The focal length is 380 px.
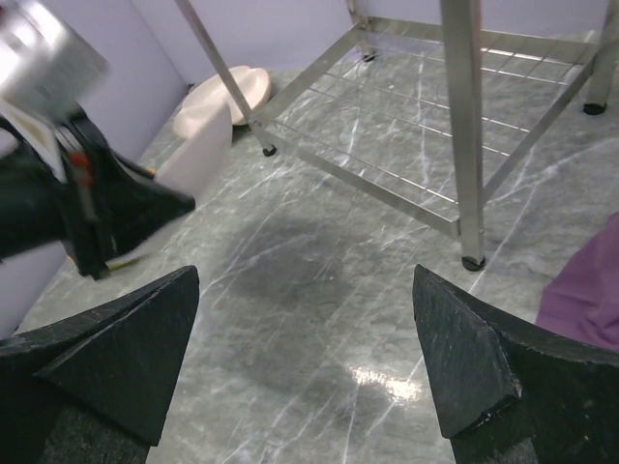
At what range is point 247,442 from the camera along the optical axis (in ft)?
1.261

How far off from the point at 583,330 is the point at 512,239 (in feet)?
0.375

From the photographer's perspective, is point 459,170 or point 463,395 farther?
point 459,170

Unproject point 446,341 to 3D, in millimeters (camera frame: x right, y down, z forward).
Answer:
(36, 31, 106)

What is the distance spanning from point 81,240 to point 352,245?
1.022 ft

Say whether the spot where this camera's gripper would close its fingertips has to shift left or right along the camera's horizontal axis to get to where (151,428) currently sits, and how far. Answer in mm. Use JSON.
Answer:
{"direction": "left", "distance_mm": 42}

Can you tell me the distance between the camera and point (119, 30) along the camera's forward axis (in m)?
0.780

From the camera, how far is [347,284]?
447 mm

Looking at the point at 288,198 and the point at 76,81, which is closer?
the point at 76,81

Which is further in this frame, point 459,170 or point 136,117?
point 136,117

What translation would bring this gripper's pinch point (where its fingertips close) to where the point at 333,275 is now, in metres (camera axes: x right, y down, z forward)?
(0.025, 0.037, 0.311)

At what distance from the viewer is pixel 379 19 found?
0.620 meters

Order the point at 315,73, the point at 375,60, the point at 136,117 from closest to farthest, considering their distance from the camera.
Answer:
the point at 315,73 → the point at 375,60 → the point at 136,117

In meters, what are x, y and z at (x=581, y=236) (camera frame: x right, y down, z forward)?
(0.269, 0.006, 0.383)

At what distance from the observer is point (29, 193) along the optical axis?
208 mm

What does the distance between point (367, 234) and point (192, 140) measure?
0.249m

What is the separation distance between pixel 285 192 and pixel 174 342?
0.458 meters

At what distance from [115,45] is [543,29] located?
79.0 cm

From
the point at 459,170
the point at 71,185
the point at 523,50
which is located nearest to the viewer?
the point at 71,185

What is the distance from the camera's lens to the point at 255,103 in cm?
69.1

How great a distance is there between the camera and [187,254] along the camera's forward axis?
57.2 centimetres

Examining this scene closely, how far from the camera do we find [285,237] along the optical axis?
52.2cm

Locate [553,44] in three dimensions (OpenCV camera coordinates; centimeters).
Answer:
(28.7, -22.5, 45.6)

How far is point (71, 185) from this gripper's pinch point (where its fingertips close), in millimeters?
146

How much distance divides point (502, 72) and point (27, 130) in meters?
0.583

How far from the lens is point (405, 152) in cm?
53.4

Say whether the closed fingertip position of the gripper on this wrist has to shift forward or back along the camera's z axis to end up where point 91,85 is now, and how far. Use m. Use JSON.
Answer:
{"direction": "forward", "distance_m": 0.034}
